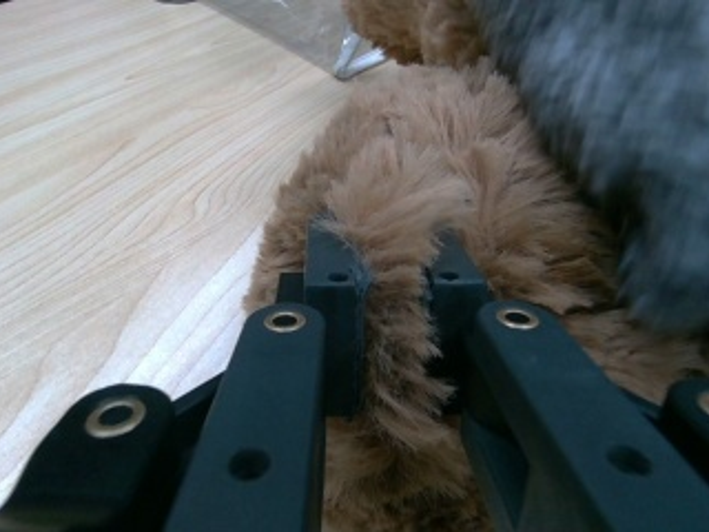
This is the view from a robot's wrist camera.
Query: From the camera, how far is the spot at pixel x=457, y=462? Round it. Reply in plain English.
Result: Seen from the camera, the spot at pixel x=457, y=462 lies at a depth of 9 cm.
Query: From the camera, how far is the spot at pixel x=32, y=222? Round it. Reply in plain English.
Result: Seen from the camera, the spot at pixel x=32, y=222 lies at a depth of 23 cm.
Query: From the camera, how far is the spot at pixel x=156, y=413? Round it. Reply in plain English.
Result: Seen from the camera, the spot at pixel x=156, y=413 lies at a depth of 6 cm.
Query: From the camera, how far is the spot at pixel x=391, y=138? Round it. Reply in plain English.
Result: Seen from the camera, the spot at pixel x=391, y=138 lies at a depth of 12 cm.
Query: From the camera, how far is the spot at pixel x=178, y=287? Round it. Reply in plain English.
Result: Seen from the camera, the spot at pixel x=178, y=287 lies at a depth of 21 cm.
